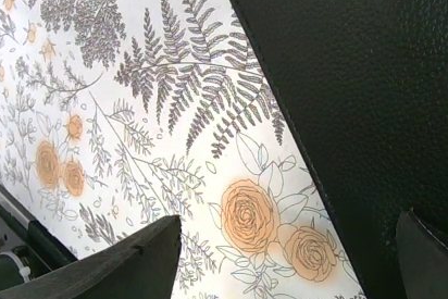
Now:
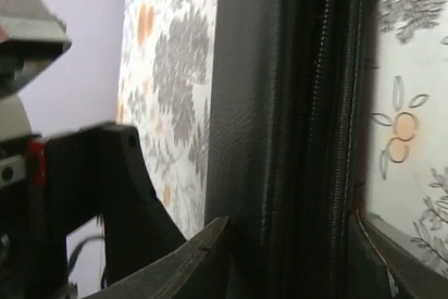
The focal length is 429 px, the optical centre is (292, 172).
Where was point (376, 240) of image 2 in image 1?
on the gripper
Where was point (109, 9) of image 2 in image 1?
out of view
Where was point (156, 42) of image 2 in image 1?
out of view
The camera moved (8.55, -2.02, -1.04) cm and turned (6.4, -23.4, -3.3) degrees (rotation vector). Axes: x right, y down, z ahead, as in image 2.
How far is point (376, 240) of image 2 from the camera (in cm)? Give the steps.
Same point in image 1: it moves with the camera, so can't triangulate
Estimated depth ~ 11.8 cm
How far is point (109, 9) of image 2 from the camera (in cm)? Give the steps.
Same point in image 1: out of view, so can't triangulate
Estimated depth ~ 58.5 cm
